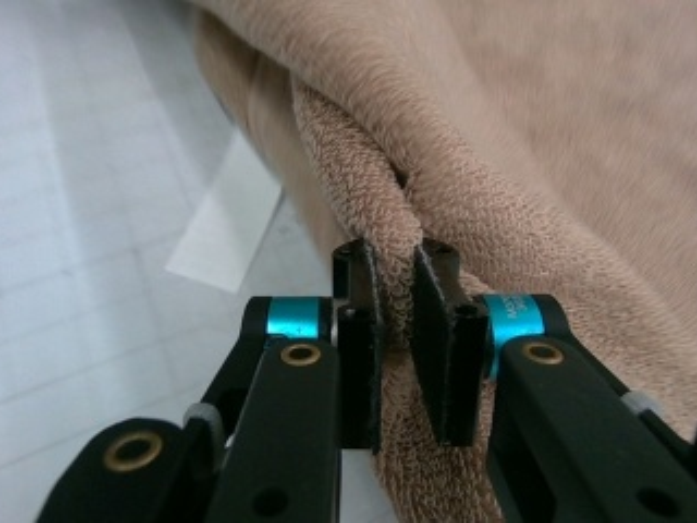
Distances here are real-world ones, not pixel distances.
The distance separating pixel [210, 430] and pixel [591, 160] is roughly 212 mm.
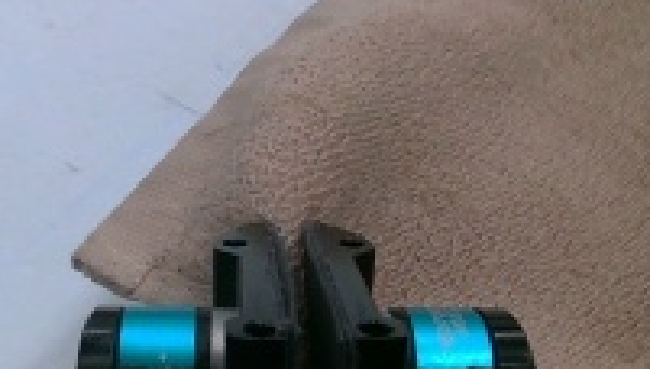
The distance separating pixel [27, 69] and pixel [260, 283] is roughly 199 mm.
